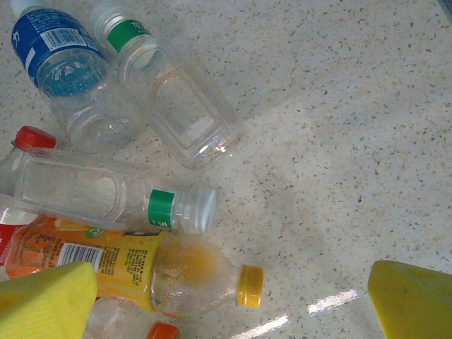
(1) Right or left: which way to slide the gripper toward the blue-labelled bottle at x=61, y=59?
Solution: left
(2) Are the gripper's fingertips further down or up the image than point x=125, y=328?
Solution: up
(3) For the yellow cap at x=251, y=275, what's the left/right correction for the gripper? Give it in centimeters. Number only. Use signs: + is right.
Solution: +1.7
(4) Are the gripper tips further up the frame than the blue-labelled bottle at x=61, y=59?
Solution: no
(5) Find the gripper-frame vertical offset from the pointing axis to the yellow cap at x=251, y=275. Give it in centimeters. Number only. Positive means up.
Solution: -9.1
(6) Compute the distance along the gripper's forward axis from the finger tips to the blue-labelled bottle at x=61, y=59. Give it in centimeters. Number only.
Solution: 17.2
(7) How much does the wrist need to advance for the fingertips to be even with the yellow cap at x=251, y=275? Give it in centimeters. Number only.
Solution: 8.5
